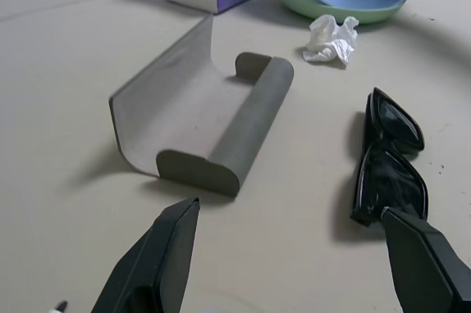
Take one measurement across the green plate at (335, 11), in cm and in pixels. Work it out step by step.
Real size ≈ 14.8 cm
Edges: (294, 11), (396, 11)
Size in the image = 396 − 294 = 102 px
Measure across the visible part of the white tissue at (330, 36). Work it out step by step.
Real size ≈ 5.2 cm
Edges: (328, 60), (333, 16)
Size in the image = √((333 − 328)² + (60 − 16)²) = 44 px
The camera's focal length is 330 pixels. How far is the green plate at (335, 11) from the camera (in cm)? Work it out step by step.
Depth = focal length × real size ÷ size in the image = 330 × 14.8 ÷ 102 = 47.9 cm
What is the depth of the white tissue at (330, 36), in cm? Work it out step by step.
Depth = focal length × real size ÷ size in the image = 330 × 5.2 ÷ 44 = 39.0 cm
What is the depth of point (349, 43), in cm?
41.6
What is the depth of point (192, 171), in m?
0.24
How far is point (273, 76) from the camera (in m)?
0.31
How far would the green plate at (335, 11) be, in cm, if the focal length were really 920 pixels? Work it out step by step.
Depth = focal length × real size ÷ size in the image = 920 × 14.8 ÷ 102 = 133.5 cm
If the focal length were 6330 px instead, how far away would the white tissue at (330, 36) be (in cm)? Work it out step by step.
Depth = focal length × real size ÷ size in the image = 6330 × 5.2 ÷ 44 = 748.1 cm
